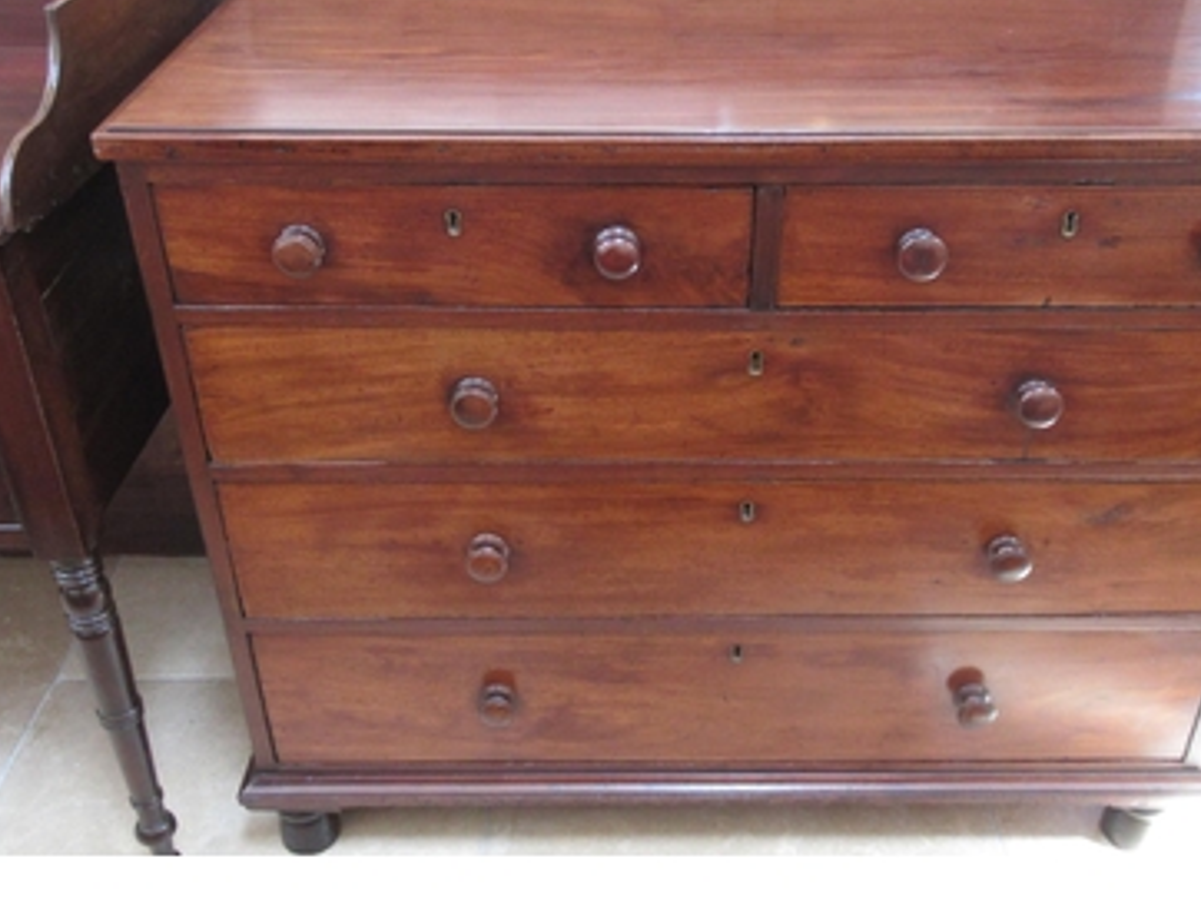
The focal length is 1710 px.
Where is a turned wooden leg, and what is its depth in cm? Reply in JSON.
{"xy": [114, 694], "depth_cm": 174.7}
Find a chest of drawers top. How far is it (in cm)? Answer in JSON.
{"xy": [744, 74], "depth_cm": 153.2}
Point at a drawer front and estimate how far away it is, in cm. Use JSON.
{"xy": [754, 389], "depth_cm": 155.2}
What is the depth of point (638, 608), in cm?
170.2
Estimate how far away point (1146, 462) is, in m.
1.606
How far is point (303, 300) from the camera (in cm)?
150.3
